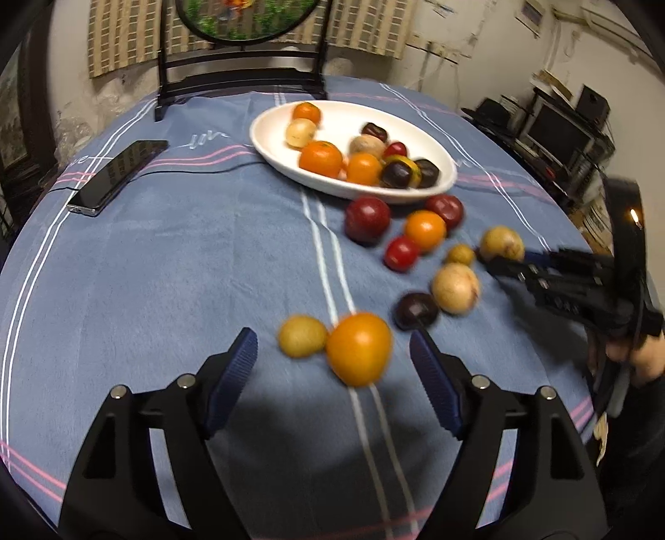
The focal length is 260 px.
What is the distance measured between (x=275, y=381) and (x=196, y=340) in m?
0.054

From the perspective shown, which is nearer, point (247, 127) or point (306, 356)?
point (306, 356)

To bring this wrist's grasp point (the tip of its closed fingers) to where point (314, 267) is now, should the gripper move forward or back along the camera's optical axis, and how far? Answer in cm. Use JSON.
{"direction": "forward", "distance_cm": 5.6}

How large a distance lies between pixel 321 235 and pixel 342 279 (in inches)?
1.63

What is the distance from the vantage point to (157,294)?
0.484 ft

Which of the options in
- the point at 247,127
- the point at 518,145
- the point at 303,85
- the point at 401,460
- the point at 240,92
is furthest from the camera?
the point at 518,145

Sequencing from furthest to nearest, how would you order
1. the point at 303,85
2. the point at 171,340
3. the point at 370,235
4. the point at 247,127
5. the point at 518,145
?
the point at 518,145, the point at 303,85, the point at 247,127, the point at 370,235, the point at 171,340

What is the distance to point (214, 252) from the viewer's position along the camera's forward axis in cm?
17.8

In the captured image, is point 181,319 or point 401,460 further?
point 181,319

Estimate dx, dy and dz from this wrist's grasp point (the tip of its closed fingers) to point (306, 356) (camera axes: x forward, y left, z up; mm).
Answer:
(6, 15, -18)

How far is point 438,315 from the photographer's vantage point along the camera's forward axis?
16.1 centimetres

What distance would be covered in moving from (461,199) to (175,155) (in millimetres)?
364

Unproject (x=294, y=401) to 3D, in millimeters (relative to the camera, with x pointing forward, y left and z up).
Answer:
(124, 20, -76)

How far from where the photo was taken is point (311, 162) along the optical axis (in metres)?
0.218

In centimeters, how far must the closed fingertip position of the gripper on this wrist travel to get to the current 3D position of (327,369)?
2.9

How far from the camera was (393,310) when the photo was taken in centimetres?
17.4

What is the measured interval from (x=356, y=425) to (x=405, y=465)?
0.126 ft

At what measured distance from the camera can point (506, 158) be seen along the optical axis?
44.7 cm

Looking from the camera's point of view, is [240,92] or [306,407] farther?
[240,92]

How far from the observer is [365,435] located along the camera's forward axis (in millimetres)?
116

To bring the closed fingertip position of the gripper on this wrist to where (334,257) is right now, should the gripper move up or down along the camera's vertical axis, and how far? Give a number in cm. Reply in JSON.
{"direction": "up", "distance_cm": 3.9}

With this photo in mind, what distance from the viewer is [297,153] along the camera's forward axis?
11.00 inches

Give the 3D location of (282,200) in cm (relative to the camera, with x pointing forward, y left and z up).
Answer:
(22.9, 4.6, 5.8)

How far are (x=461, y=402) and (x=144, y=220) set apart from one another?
0.259 meters

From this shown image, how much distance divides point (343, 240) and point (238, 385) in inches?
5.60

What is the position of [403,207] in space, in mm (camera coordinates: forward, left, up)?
(251, -73, 58)

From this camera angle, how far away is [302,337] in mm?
131
